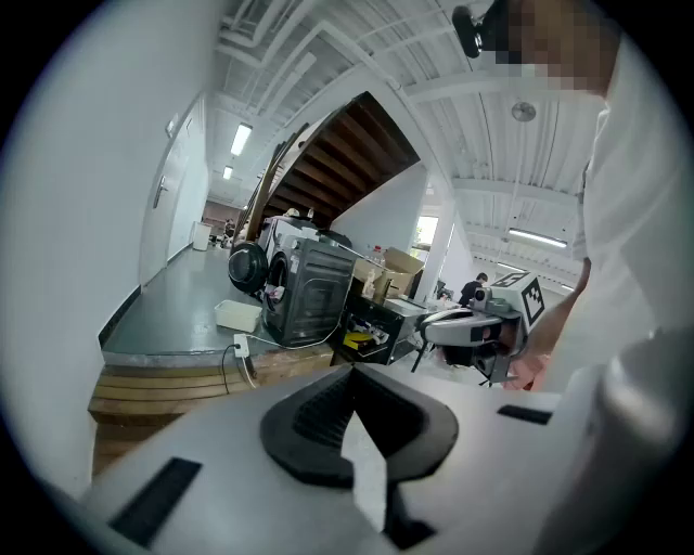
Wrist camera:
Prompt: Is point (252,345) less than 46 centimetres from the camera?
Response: no

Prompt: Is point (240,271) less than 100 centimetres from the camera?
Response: no

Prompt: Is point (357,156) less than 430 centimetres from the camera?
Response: yes

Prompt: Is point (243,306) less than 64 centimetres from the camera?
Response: no

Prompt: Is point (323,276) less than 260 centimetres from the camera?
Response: yes

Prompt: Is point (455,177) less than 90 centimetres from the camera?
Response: no

